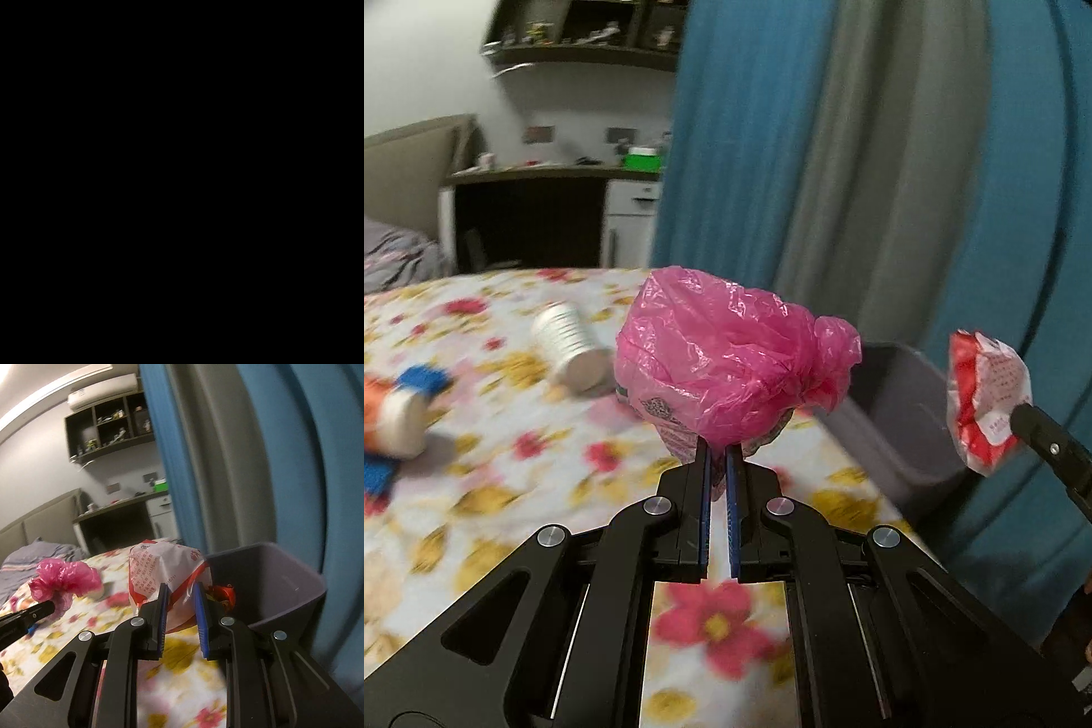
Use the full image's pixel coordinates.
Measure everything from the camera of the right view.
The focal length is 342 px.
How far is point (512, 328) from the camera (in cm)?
38.3
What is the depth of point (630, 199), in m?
1.247
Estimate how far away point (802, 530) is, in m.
0.066
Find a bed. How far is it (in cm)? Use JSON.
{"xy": [499, 475], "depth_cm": 21.1}
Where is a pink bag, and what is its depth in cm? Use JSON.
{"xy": [728, 364], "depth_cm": 10.0}
